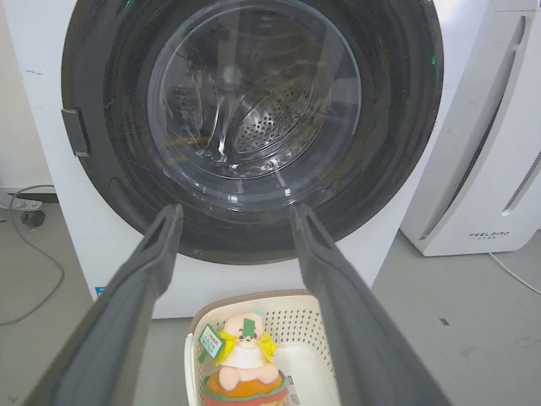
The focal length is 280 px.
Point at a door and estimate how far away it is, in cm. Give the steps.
Position in the image: (391, 141)
Edges: (67, 132), (430, 132)
Apparent span = 430 − 67 = 363 px
Physical span ≈ 48.3 cm
Depth = focal length × physical span ÷ apparent span = 280 × 48.3 ÷ 363 = 37.3 cm
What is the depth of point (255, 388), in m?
0.450
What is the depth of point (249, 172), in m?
0.478
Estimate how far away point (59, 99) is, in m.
0.354
